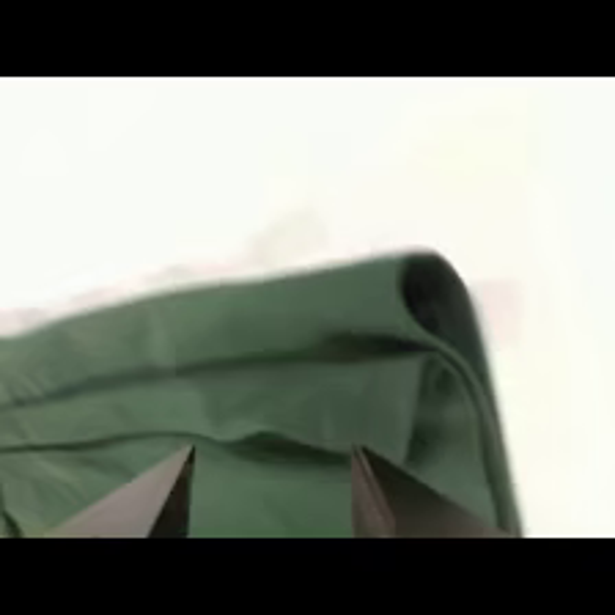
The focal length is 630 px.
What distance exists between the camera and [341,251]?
0.746 ft

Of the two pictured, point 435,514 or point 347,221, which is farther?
point 347,221

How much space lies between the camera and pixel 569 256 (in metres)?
0.175

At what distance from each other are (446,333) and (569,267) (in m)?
0.043

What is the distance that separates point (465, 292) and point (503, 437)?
0.050m

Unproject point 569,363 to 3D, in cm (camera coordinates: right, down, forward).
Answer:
(8.8, 0.6, 18.4)

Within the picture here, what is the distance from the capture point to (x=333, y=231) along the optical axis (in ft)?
0.745

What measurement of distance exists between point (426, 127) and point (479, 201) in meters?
0.028

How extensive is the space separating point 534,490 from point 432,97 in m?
0.127

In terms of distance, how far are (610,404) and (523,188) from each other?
0.067 meters

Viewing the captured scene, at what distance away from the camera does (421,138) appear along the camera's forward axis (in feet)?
0.635

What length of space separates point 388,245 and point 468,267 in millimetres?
29

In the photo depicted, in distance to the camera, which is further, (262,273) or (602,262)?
(262,273)

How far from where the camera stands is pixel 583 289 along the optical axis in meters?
0.174

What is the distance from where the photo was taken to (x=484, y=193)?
0.185 metres

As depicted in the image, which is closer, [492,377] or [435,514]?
[435,514]

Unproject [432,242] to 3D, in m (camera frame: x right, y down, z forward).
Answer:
(0.053, -0.032, 0.202)

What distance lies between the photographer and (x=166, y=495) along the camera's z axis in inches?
6.15

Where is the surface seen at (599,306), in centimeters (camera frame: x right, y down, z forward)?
(9.1, -1.0, 17.3)

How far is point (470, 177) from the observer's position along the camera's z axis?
18.7 cm

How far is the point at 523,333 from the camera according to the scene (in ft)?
0.626
